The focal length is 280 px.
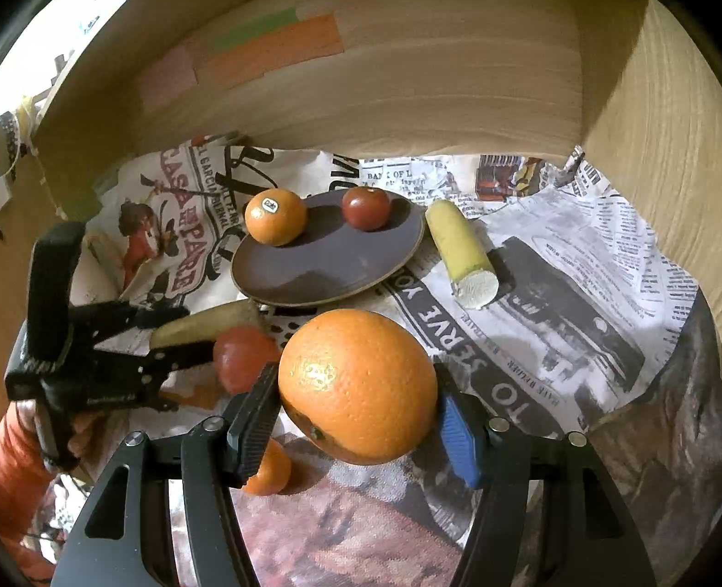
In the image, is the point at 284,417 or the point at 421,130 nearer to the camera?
the point at 284,417

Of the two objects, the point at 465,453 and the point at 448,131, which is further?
the point at 448,131

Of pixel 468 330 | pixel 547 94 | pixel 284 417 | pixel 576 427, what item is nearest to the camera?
pixel 576 427

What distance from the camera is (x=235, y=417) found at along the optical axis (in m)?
0.077

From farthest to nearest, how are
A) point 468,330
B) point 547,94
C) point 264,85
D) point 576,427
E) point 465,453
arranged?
1. point 264,85
2. point 547,94
3. point 468,330
4. point 576,427
5. point 465,453

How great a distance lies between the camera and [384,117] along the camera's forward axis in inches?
12.98

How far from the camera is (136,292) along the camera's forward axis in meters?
0.305

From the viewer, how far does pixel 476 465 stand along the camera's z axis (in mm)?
61

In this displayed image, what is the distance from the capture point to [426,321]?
0.659ft

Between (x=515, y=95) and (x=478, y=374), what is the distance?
345mm

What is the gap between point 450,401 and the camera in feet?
0.285

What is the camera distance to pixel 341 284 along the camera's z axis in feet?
0.770

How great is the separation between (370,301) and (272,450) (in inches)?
5.20

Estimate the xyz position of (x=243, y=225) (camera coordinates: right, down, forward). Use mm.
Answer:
(-164, -96, 364)

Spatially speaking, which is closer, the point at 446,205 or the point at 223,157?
the point at 446,205

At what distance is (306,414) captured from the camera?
8.6 cm

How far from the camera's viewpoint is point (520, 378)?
14.6 centimetres

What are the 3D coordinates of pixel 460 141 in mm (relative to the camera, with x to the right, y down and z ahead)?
(136, -207, 330)

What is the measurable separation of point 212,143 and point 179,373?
0.330m

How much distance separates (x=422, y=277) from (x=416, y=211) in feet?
0.266

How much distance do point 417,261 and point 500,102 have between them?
0.840 ft

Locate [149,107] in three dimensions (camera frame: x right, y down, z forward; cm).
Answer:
(-38.6, -34.8, 32.5)
